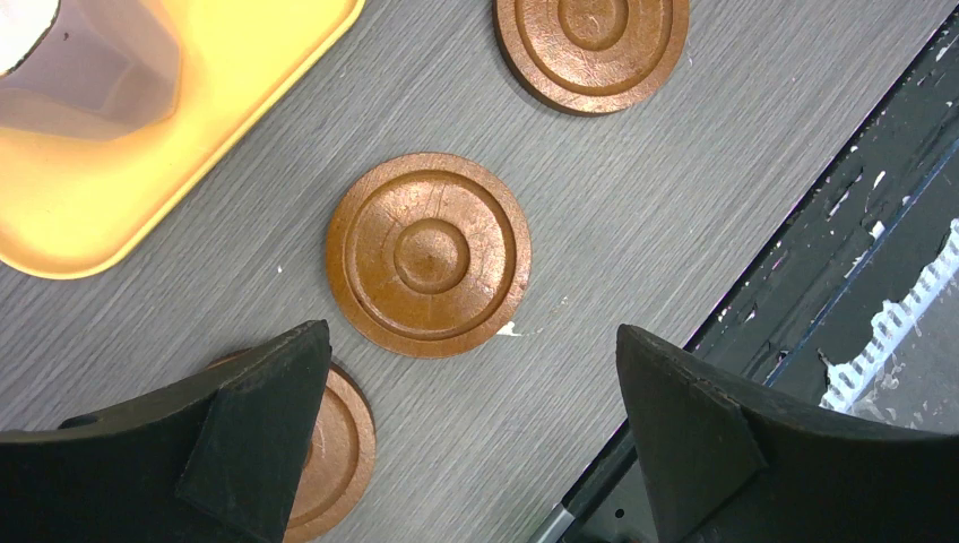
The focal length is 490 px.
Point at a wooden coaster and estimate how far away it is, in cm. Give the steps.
Pixel: (428, 240)
Opposite edges: (327, 255), (530, 255)
Apparent size = 530 - 327 = 203 px
Real size ≈ 10.8 cm
Distance = focal length · real size / apparent size = 490 · 10.8 / 203 = 26.1 cm
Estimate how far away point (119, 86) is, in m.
0.171
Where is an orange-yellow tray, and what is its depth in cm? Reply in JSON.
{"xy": [88, 192], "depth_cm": 23.0}
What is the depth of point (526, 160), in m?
0.275
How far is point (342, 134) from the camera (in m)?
0.253
